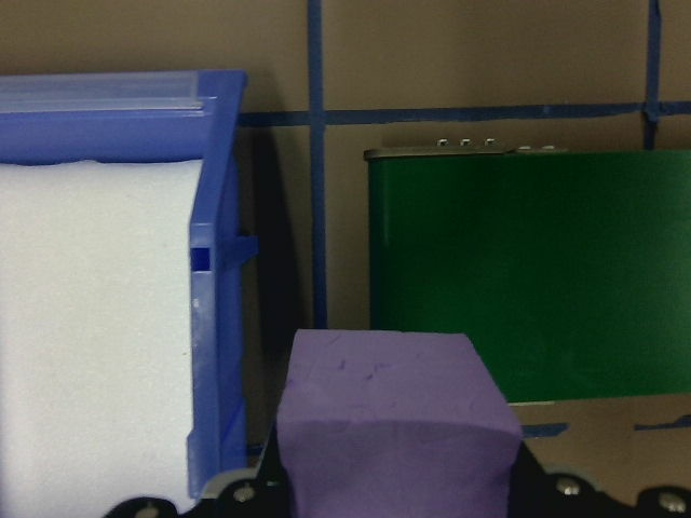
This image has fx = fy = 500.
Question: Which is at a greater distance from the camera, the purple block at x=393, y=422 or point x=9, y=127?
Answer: Point x=9, y=127.

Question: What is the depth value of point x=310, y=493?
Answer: 13.2cm.

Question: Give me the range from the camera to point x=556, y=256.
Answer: 29.9cm.

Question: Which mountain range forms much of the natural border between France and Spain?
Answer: The Pyrenees form much of the border between France and Spain.

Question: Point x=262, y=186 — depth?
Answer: 35.6cm.

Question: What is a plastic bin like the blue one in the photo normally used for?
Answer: It is normally used for storing and sorting items.

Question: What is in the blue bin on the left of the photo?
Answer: A white, foam-like sheet

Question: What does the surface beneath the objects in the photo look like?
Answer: It is a brown, cardboard-like surface marked with strips of blue tape.

